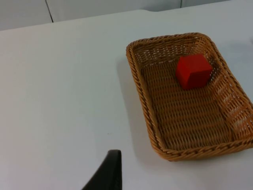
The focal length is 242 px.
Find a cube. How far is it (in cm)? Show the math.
Pixel: (193, 71)
Edges: (176, 74), (212, 68)
Span in pixels = √((212 - 176)² + (74 - 68)²) = 36 px
Actual span ≈ 7.5 cm
Distance from the camera = focal length × actual span / span in pixels = 242 × 7.5 / 36 = 50.4 cm
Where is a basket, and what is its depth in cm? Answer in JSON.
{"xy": [139, 83], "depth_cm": 45.7}
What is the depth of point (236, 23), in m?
0.678
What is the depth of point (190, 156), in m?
0.358
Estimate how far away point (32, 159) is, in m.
0.436
